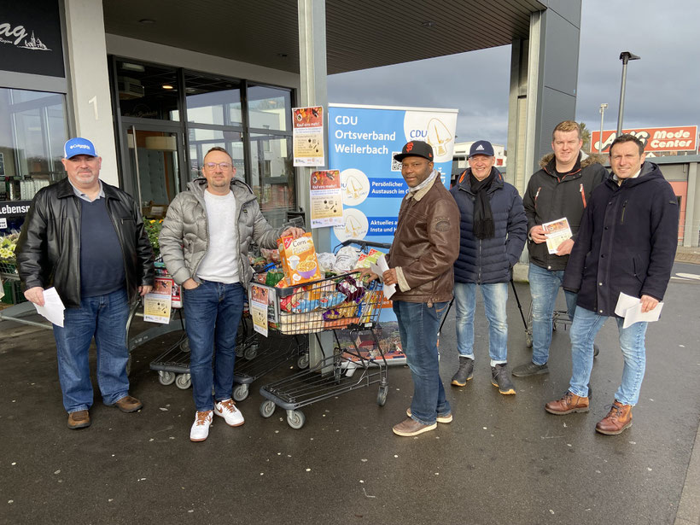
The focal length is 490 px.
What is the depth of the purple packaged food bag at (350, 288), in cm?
360.4
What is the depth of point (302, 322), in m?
3.46
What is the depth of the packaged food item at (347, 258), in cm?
380.8
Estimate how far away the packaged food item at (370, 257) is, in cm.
385.1
